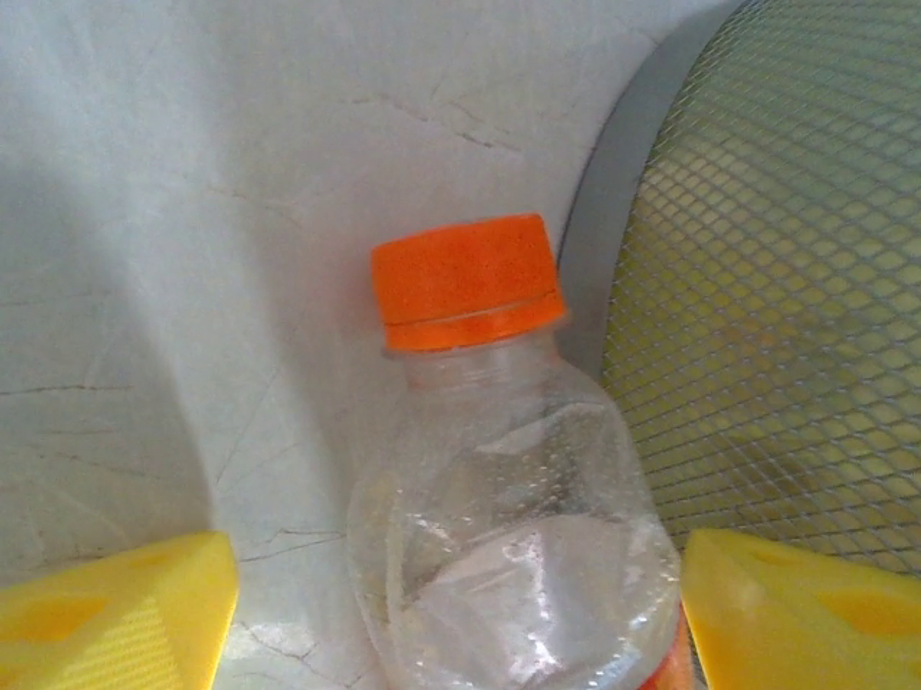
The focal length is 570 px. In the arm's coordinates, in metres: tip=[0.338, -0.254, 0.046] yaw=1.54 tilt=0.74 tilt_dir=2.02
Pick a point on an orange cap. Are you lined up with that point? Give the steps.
Orange cap: pixel (469, 282)
Spot straight below the gripper: (457, 560)
Error right in the picture ≈ 0.002 m
Error up in the picture ≈ 0.045 m
Picture right, in the arm's axes = (cos(yaw), sin(yaw)) = (cos(1.54), sin(1.54)) = (0.031, 1.000)
Picture up, in the arm's axes = (-sin(yaw), cos(yaw)) = (-1.000, 0.031)
Move = error right · picture right + error up · picture up = 0.002 · (0.031, 1.000) + 0.045 · (-1.000, 0.031) = (-0.045, 0.003) m
Goal = tip + move = (0.338, -0.254) + (-0.045, 0.003) = (0.293, -0.251) m
Length of the move = √((-0.045)² + 0.003²) = 0.045 m
Lined up (within 0.02 m)? 0.045 ≥ 0.02, so no
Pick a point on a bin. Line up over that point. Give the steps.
Bin: pixel (777, 288)
Spot straight below the gripper: (457, 560)
Error right in the picture ≈ 0.050 m
Error up in the picture ≈ 0.044 m
Picture right, in the arm's axes = (cos(yaw), sin(yaw)) = (cos(1.54), sin(1.54)) = (0.031, 1.000)
Picture up, in the arm's axes = (-sin(yaw), cos(yaw)) = (-1.000, 0.031)
Move = error right · picture right + error up · picture up = 0.050 · (0.031, 1.000) + 0.044 · (-1.000, 0.031) = (-0.042, 0.051) m
Goal = tip + move = (0.338, -0.254) + (-0.042, 0.051) = (0.296, -0.203) m
Length of the move = √((-0.042)² + 0.051²) = 0.066 m
Lined up to begin with (within 0.02 m)? 0.066 ≥ 0.02, so no
